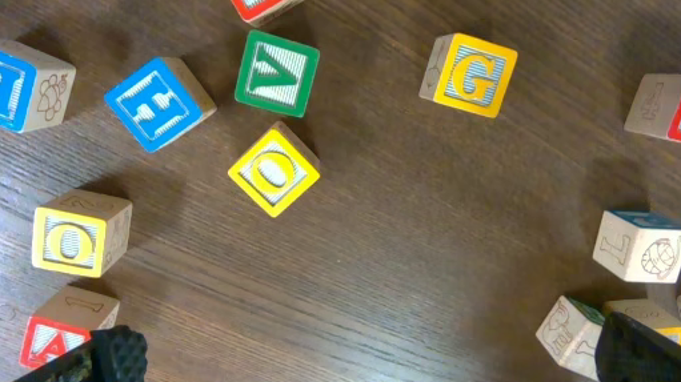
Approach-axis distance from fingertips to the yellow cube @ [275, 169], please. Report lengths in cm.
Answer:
10.8 centimetres
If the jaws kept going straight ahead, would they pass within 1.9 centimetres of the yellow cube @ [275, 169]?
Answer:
No
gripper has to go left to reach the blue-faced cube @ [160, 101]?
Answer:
Yes
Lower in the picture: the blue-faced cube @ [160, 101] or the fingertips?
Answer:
The fingertips
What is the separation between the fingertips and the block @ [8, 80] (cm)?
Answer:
17.9 centimetres
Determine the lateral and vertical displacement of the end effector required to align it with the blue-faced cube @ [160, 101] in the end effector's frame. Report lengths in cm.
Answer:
Left 8.2 centimetres; up 2.8 centimetres
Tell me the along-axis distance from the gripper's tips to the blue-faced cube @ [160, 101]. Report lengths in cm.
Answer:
10.8 centimetres
